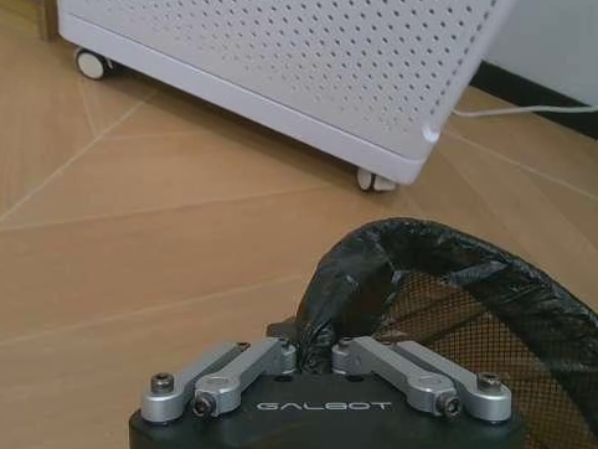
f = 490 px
Check whether the point at 218,325 lies at a greater depth than the point at 155,13. (Y/N)
N
Check whether the point at 93,56 lies at a greater depth than the point at 480,125. (Y/N)
N
Check whether the point at 97,364 lies at a greater depth than the point at 527,6. (Y/N)
N
